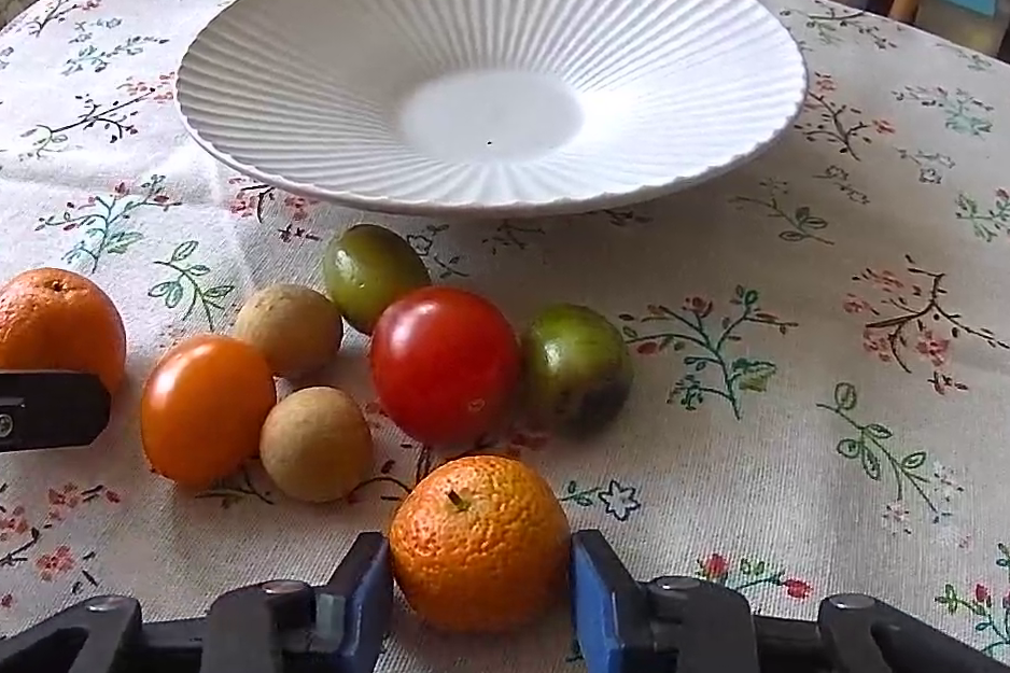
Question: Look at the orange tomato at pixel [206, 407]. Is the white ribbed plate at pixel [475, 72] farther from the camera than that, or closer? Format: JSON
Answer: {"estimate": "farther"}

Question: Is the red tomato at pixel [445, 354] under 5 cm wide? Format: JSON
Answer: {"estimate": true}

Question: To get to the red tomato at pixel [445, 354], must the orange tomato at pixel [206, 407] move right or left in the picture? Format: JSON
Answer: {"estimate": "right"}

